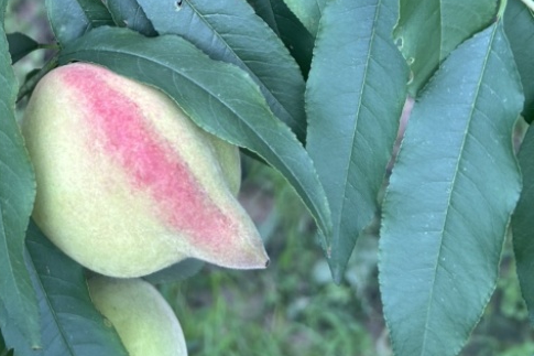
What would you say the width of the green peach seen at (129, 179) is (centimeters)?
5.5 centimeters
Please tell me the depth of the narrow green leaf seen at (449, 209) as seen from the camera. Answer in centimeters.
45.4 centimeters
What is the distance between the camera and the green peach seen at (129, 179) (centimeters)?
48.1 centimeters
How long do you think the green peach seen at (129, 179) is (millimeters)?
86 millimeters
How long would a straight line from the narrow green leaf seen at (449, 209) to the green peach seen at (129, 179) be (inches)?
3.7 inches
